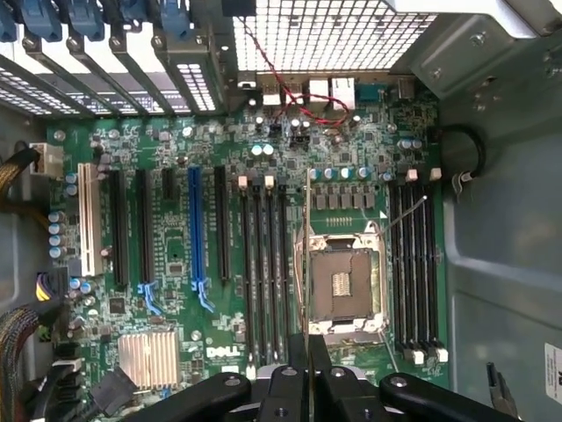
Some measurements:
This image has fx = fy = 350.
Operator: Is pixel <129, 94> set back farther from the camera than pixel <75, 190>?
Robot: no
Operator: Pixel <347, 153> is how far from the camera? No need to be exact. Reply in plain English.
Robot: Along the camera's viewing axis, pixel <347, 153> is 29 cm out.
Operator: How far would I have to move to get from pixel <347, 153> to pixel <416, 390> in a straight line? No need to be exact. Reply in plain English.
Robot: A string stretched from pixel <347, 153> to pixel <416, 390> would measure 22 cm.
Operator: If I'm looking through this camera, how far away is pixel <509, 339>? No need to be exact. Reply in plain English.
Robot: Looking through the camera, pixel <509, 339> is about 23 cm away.
